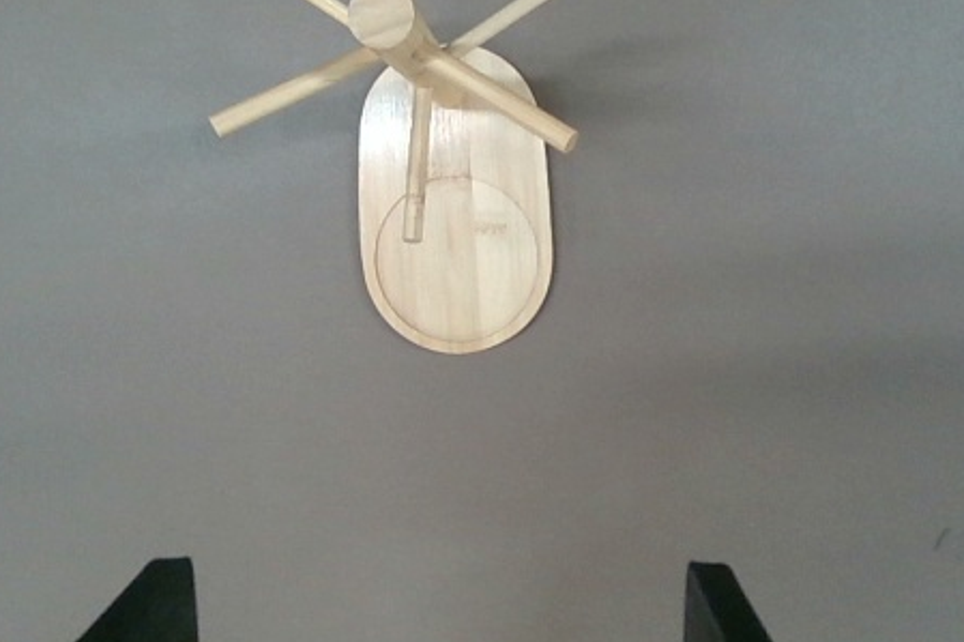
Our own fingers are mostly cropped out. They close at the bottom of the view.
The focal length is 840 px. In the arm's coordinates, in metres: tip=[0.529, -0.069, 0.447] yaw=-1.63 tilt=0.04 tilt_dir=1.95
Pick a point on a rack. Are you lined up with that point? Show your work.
Rack: at (454, 232)
Where the gripper would land: (500, 318)
Offset right in the image ≈ -0.032 m
Offset up in the image ≈ 0.062 m
Image right, in the arm's axes = (cos(yaw), sin(yaw)) = (cos(-1.63), sin(-1.63)) = (-0.059, -0.998)
Image up, in the arm's axes = (-sin(yaw), cos(yaw)) = (0.998, -0.059)
Move = offset right × image right + offset up × image up = -0.032 × (-0.059, -0.998) + 0.062 × (0.998, -0.059) = (0.064, 0.028) m
Target = tip + move = (0.529, -0.069) + (0.064, 0.028) = (0.593, -0.041) m
Distance to move = √(0.064² + 0.028²) = 0.070 m
Lined up (within 0.02 m)? 0.070 ≥ 0.02, so no
